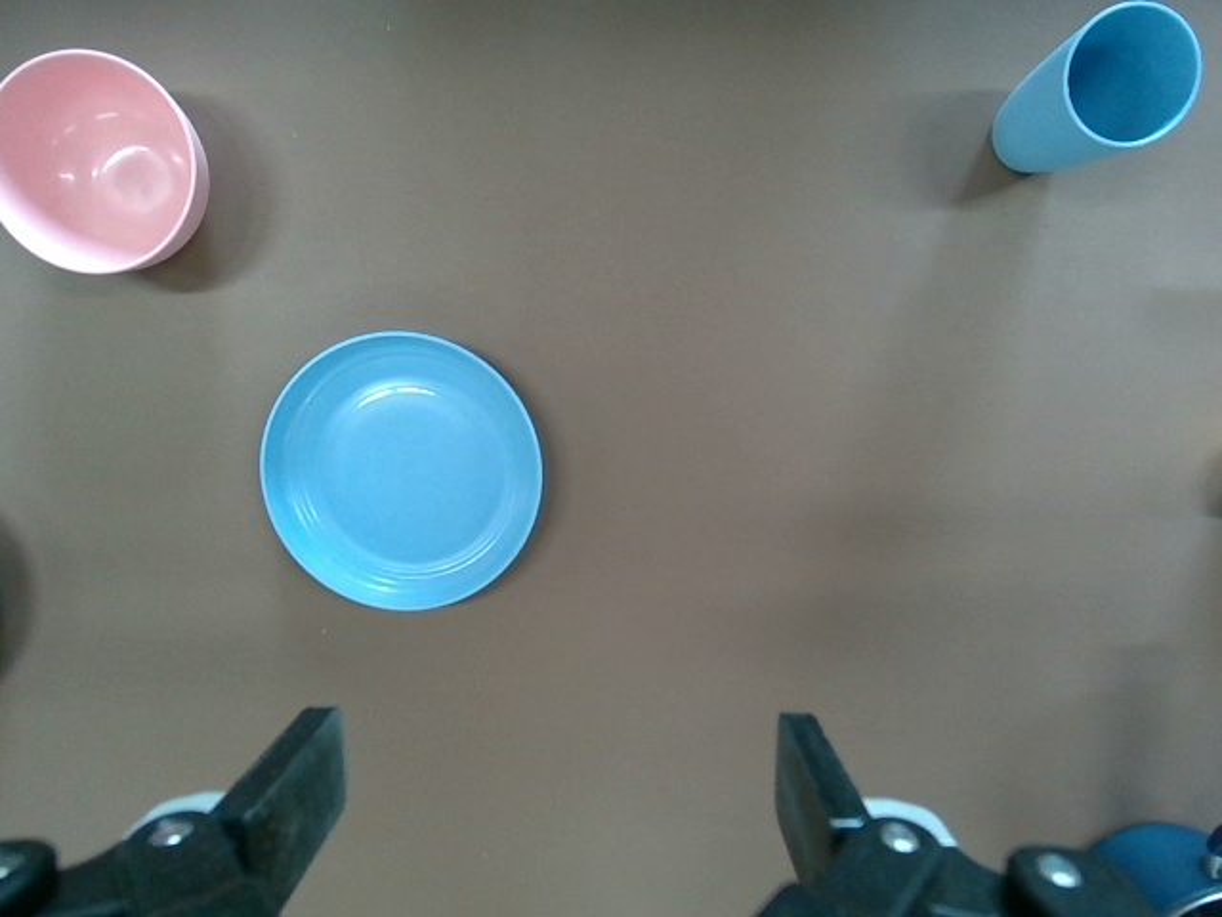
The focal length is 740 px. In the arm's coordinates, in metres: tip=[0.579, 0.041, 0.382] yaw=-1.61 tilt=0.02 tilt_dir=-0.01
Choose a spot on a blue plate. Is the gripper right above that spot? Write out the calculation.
Blue plate: pixel (401, 472)
Spot straight below the gripper: (596, 494)
Gap right in the picture ≈ -0.141 m
Gap up in the picture ≈ 0.018 m
Picture right, in the arm's axes = (cos(yaw), sin(yaw)) = (cos(-1.61), sin(-1.61)) = (-0.039, -0.999)
Picture up, in the arm's axes = (-sin(yaw), cos(yaw)) = (0.999, -0.039)
Move = gap right · picture right + gap up · picture up = -0.141 · (-0.039, -0.999) + 0.018 · (0.999, -0.039) = (0.023, 0.140) m
New position = tip + move = (0.579, 0.041) + (0.023, 0.140) = (0.602, 0.181) m
Length of the move = √(0.023² + 0.140²) = 0.142 m
Lined up (within 0.02 m)? 0.142 ≥ 0.02, so no
